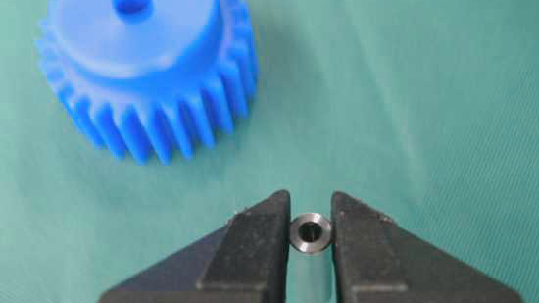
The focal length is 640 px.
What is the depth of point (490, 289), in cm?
9.5
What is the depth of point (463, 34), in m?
0.270
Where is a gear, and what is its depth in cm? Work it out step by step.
Pixel: (147, 49)
Edges: (40, 54), (254, 54)
Size in pixels = 254 - 40 = 214 px
Actual size ≈ 7.9 cm
Distance = focal length * actual size / size in pixels = 640 * 7.9 / 214 = 23.6 cm
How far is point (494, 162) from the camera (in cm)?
24.4
